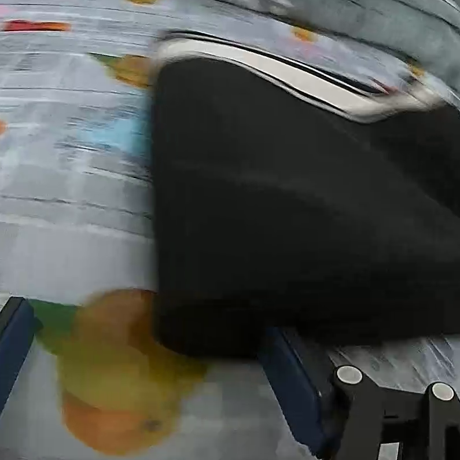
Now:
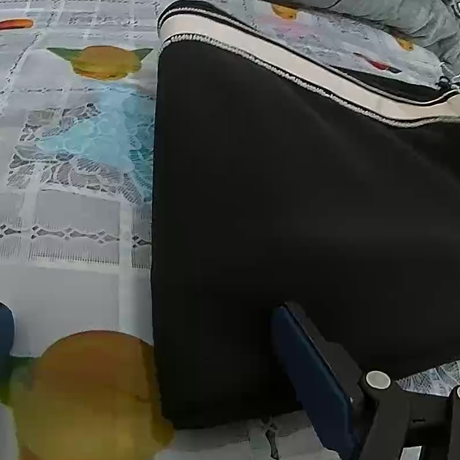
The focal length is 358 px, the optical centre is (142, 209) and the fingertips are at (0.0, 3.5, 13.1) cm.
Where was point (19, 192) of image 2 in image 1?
[66, 172]
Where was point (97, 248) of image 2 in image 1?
[136, 223]
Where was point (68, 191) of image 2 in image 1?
[111, 176]
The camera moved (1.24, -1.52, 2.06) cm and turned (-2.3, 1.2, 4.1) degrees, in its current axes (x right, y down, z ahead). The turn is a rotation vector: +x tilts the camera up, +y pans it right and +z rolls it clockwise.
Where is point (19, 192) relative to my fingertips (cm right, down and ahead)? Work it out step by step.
Match in image 1: (66, 172)
Lens distortion: too large to triangulate
Depth by eye ≈ 15.4 cm
Right of the camera ≈ -5.5 cm
Down from the camera ≈ -0.8 cm
From the fingertips = (right, down, depth) - fingertips = (-5.5, -0.8, 15.4) - (0.0, 3.5, 13.1) = (-5.5, -4.3, 2.3) cm
Would closing now pinch that exact spot? no
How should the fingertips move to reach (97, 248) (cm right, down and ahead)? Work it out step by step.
Match in image 1: (136, 223)
Lens distortion: small
Corrected for the turn = (136, 223) rotated by (2.3, -1.2, -4.1) degrees = (129, 209)
Disparity in y = 209 - 248 = -39 px
Pixels from centre = 209 - 209 = 0 px
Depth = (focal length × move down - pixels from centre × move ahead) / disparity = (358 × (-1.52) - 0 × 2.06) / (-39) = (-544.16 - 0) / (-39) = -544.16 / (-39) = 14.0 cm
Right of the camera = (x - centre x) × depth / focal length = (97 - 142) × 14.0 / 358 = -1.8 cm
Down from the camera = (y - centre y) × depth / focal length = (248 - 209) × 14.0 / 358 = 1.5 cm
From the fingertips = (right, down, depth) - fingertips = (-1.8, 1.5, 14.0) - (0.0, 3.5, 13.1) = (-1.8, -2.0, 0.9) cm
Would closing now pinch that exact spot? maybe
